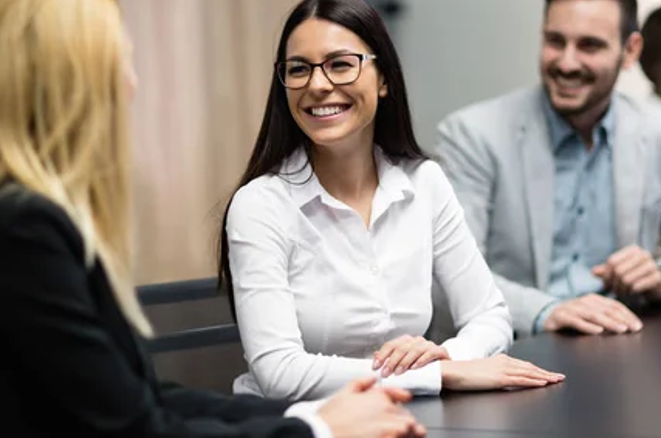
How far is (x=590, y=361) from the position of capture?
8.06 feet

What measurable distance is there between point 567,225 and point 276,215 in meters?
1.23

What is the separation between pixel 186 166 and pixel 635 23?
56.5 inches

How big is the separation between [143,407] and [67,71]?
1.22 ft

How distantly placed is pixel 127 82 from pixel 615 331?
150 centimetres

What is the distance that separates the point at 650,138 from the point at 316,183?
4.17ft

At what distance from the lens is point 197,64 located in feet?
14.0

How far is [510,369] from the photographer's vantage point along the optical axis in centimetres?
222

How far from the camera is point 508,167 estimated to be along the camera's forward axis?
339 centimetres

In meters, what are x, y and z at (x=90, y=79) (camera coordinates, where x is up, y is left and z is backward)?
(0.15, 0.26, -1.50)

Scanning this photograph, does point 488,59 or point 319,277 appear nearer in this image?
point 319,277

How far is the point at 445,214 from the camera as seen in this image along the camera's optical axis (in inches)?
103

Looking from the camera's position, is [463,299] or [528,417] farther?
[463,299]

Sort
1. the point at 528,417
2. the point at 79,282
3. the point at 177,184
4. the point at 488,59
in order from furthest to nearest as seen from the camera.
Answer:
the point at 488,59 > the point at 177,184 > the point at 528,417 > the point at 79,282

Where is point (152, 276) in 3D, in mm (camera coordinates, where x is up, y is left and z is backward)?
(-174, 540, -4237)

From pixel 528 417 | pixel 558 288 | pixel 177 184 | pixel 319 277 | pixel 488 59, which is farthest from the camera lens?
pixel 488 59

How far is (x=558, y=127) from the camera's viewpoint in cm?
343

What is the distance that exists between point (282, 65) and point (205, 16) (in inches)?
73.0

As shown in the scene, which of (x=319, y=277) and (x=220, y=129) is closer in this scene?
(x=319, y=277)

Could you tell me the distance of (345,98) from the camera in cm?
243

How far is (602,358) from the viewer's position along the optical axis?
248 cm

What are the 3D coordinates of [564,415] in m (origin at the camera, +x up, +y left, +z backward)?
(-0.28, -0.34, -2.00)

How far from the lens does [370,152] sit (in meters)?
2.59
